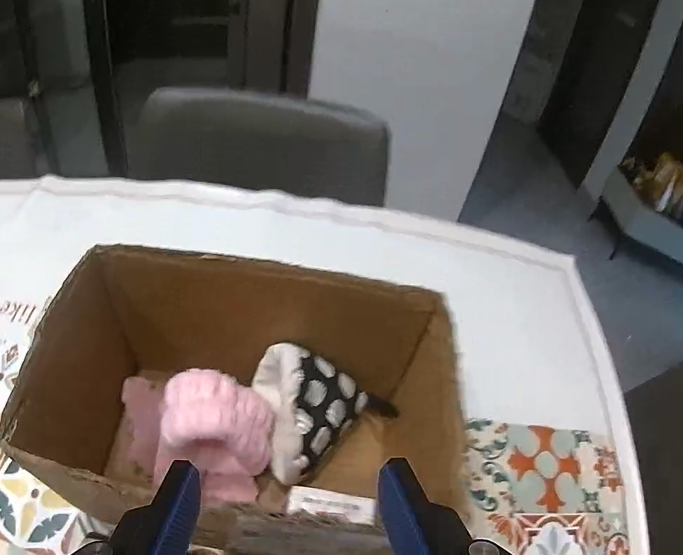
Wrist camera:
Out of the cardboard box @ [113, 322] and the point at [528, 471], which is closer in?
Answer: The cardboard box @ [113, 322]
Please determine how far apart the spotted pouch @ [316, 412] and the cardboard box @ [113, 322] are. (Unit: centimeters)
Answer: 16.4 centimeters
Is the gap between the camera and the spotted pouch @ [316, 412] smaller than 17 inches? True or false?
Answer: True
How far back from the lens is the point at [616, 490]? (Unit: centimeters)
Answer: 34.2 centimeters
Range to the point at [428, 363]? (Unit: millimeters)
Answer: 264 millimeters
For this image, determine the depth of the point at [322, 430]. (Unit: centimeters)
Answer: 27.8 centimeters
